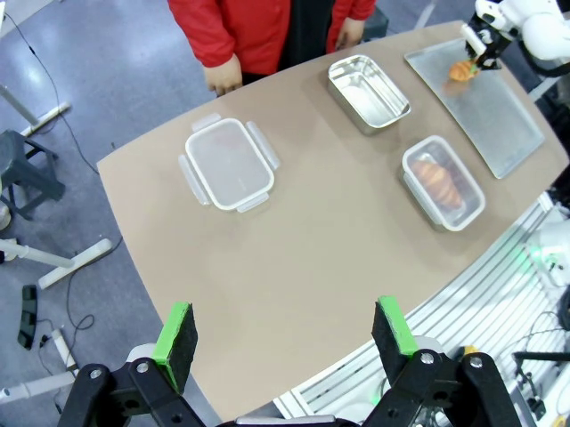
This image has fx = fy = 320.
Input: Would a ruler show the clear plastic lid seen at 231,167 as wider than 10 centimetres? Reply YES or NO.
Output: YES.
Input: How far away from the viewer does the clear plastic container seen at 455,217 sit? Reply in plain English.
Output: The depth of the clear plastic container seen at 455,217 is 63.0 centimetres.
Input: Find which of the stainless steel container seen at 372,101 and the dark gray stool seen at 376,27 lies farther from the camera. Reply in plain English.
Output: Depth comparison of the stainless steel container seen at 372,101 and the dark gray stool seen at 376,27: the farther is the dark gray stool.
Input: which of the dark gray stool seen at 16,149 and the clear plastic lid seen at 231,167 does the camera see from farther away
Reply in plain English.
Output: Between the dark gray stool seen at 16,149 and the clear plastic lid seen at 231,167, the more distant from the lens is the dark gray stool.
